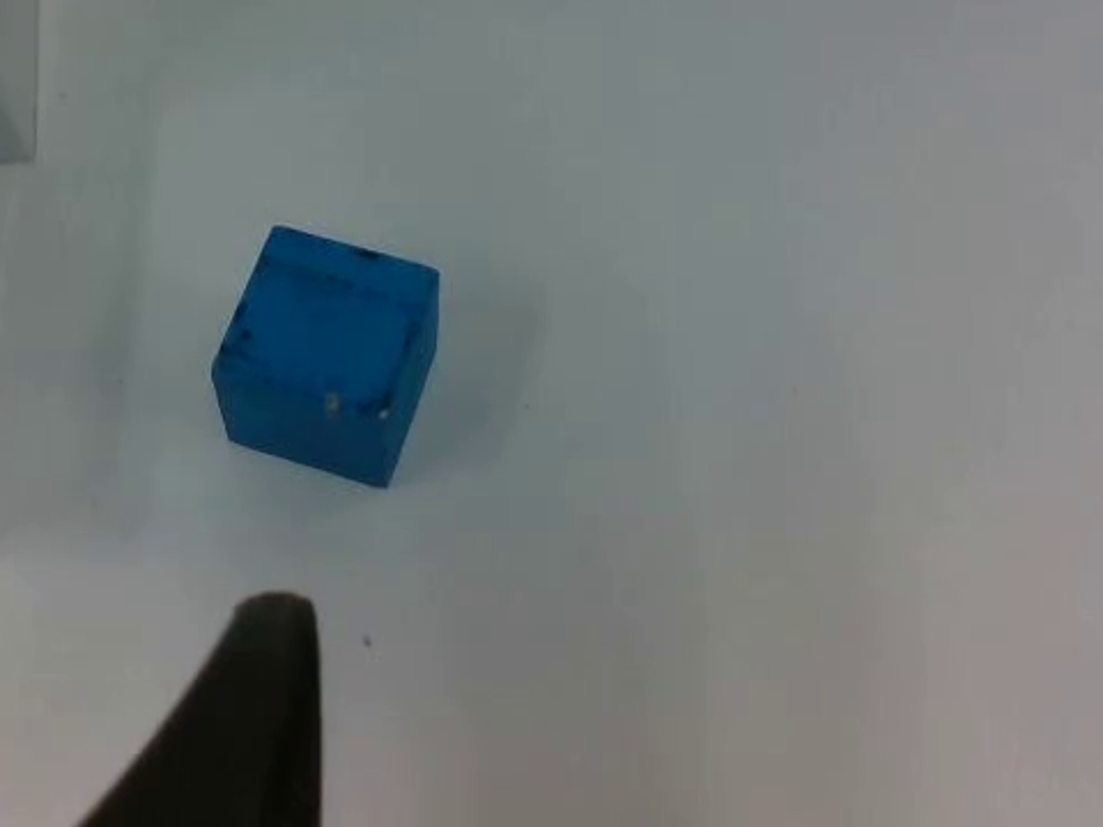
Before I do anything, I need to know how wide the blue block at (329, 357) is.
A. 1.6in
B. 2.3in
B.
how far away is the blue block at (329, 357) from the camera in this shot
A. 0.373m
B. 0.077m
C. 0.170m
A.
